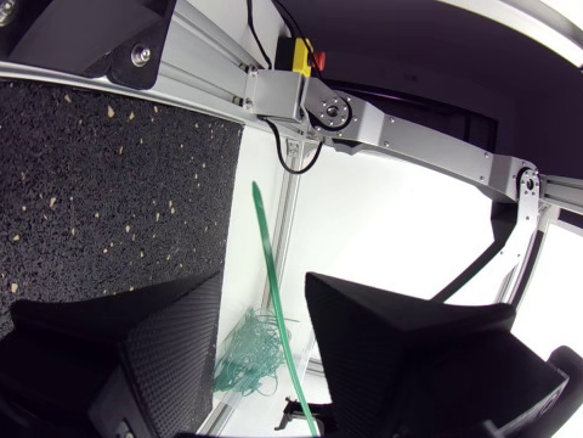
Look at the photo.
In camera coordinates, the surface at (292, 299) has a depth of 0.839 metres.
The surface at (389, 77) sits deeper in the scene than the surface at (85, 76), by 2.345 metres.
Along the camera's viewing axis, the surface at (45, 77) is 0.084 metres out.
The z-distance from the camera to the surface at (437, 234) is 0.710 metres.
